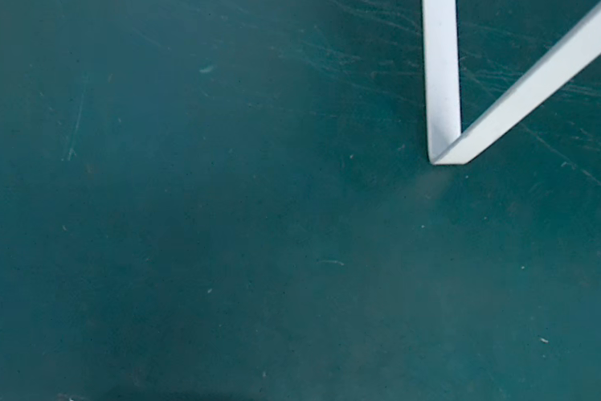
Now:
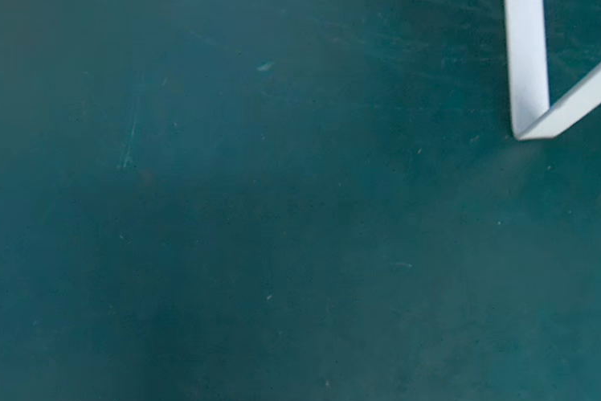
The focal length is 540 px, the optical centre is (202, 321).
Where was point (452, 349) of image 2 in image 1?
[380, 342]
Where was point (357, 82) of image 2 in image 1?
[295, 89]
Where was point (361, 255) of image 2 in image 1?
[297, 253]
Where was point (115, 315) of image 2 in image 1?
[57, 306]
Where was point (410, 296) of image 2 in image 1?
[342, 292]
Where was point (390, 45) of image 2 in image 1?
[325, 56]
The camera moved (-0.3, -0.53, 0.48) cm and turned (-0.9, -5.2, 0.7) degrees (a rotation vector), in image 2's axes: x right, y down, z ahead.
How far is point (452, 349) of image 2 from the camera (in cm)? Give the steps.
Match in image 1: (380, 342)
Lens distortion: small
With the camera's turn undone = (380, 342) rotated by (0.9, 5.2, -0.7) degrees = (436, 332)
Parallax in y = 332 − 349 = -17 px
Pixels from centre = 332 − 321 = 11 px
Depth = (focal length × move down − pixels from centre × move ahead) ÷ parallax = (540 × (-0.53) − 11 × 0.48) ÷ (-17) = (-286.2 − 5.28) ÷ (-17) = -291.48 ÷ (-17) = 17.1 cm
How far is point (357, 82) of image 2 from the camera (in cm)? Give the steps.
Match in image 1: (295, 89)
Lens distortion: small, but non-square pixels can throw off triangulation
Depth ≈ 18.1 cm
